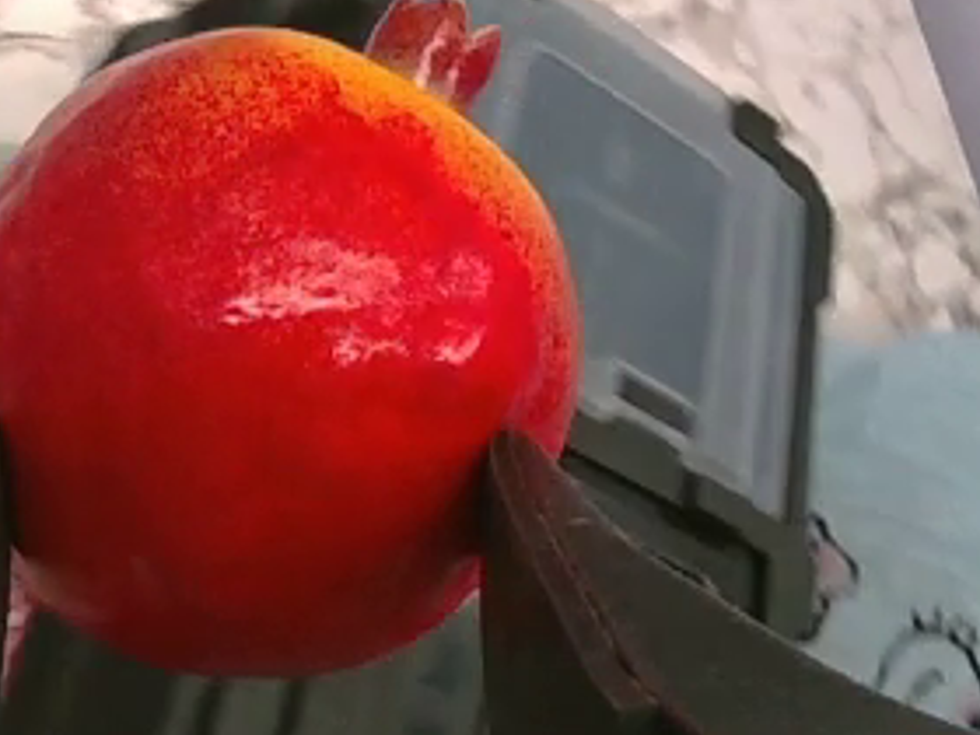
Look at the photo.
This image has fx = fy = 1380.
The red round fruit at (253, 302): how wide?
The red round fruit at (253, 302): about 2.4 inches.
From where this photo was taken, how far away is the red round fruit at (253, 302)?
It's about 5.1 inches away.
